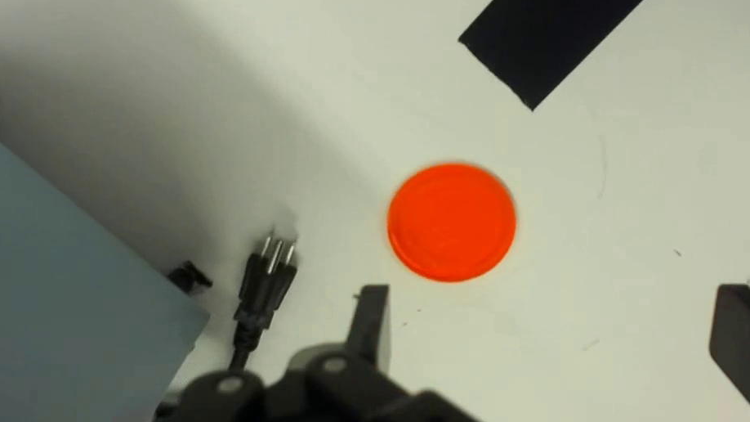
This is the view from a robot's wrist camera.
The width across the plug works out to 2.1 centimeters.
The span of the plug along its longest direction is 6.5 centimeters.
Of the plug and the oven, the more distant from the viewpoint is the plug.
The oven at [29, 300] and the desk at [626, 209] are 26.4 centimeters apart.
